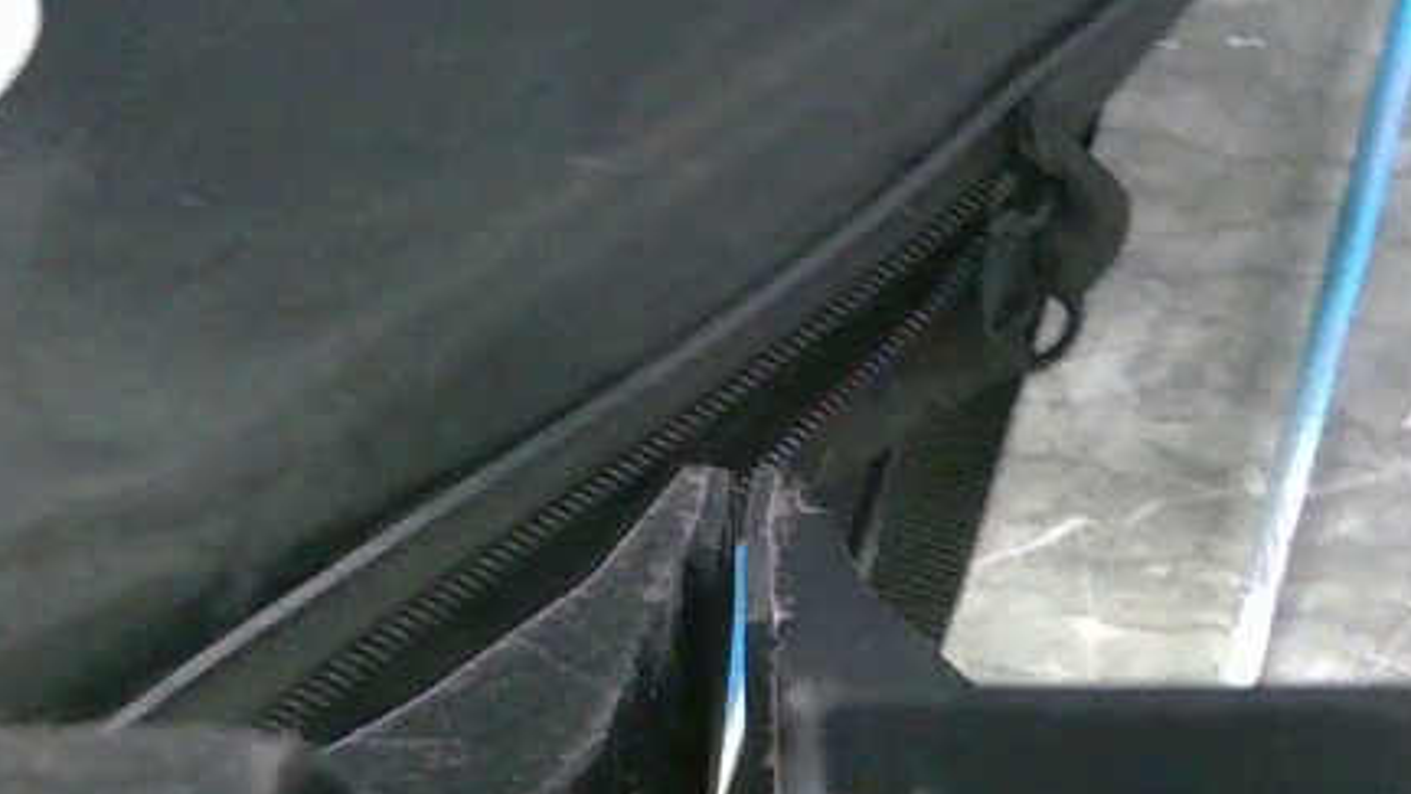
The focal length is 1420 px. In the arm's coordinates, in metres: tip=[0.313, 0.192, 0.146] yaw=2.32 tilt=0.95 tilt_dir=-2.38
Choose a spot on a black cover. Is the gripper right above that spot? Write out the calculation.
Black cover: at (432, 155)
Where the gripper would land: (787, 476)
Error right in the image ≈ -0.039 m
Error up in the image ≈ 0.042 m
Image right, in the arm's axes = (cos(yaw), sin(yaw)) = (cos(2.32), sin(2.32)) = (-0.681, 0.732)
Image up, in the arm's axes = (-sin(yaw), cos(yaw)) = (-0.732, -0.681)
Move = error right × image right + error up × image up = -0.039 × (-0.681, 0.732) + 0.042 × (-0.732, -0.681) = (-0.004, -0.057) m
Target = tip + move = (0.313, 0.192) + (-0.004, -0.057) = (0.309, 0.135) m
Distance to move = √((-0.004)² + (-0.057)²) = 0.057 m
Lined up (within 0.02 m)? 0.057 ≥ 0.02, so no
